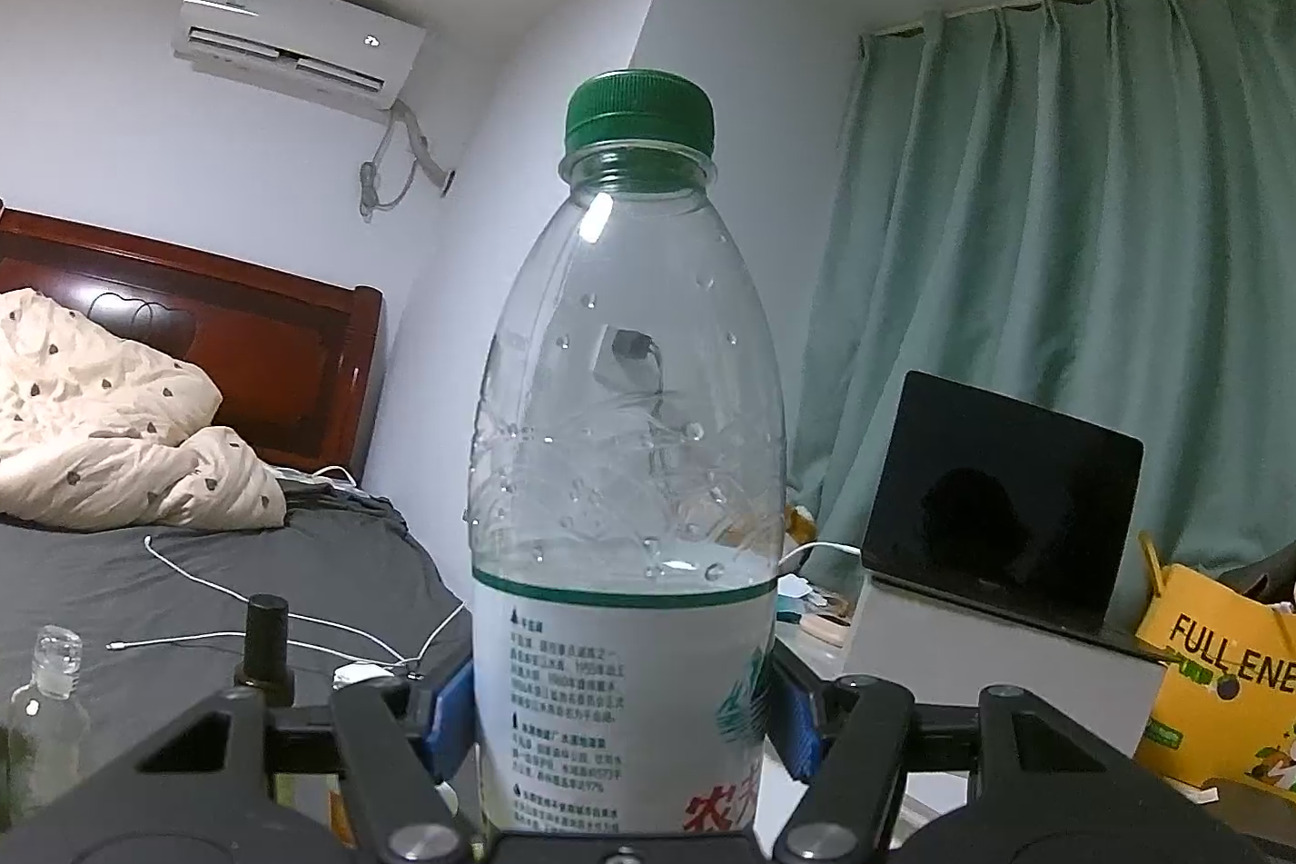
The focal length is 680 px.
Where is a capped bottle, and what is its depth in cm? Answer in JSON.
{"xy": [630, 451], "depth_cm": 10.4}
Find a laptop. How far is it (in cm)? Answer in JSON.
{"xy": [999, 500], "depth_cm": 67.1}
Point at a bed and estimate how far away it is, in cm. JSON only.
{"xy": [156, 569], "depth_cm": 83.7}
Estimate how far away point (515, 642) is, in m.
0.110
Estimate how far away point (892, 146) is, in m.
1.333
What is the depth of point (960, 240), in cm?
113.8
